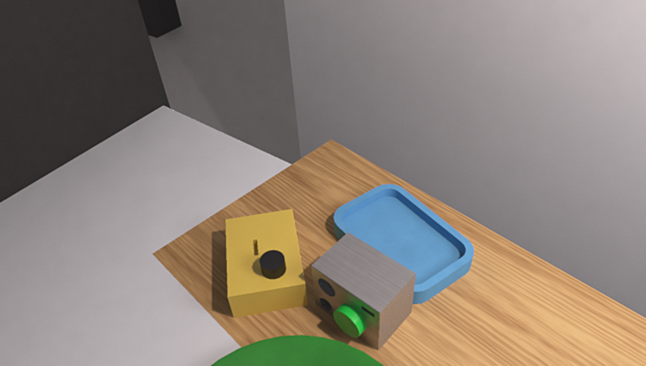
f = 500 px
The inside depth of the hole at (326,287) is 0.008 m.
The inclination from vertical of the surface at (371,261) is 90 degrees.
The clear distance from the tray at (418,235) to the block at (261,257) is 0.049 m.
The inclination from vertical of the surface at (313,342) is 65 degrees.
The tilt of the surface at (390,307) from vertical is 1 degree.
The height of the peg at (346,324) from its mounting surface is 0.012 m.
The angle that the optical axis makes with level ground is 42 degrees.
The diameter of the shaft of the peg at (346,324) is 0.034 m.
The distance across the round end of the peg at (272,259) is 0.027 m.
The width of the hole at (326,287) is 0.023 m.
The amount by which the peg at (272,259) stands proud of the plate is 0.016 m.
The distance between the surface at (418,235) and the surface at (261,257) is 0.195 m.
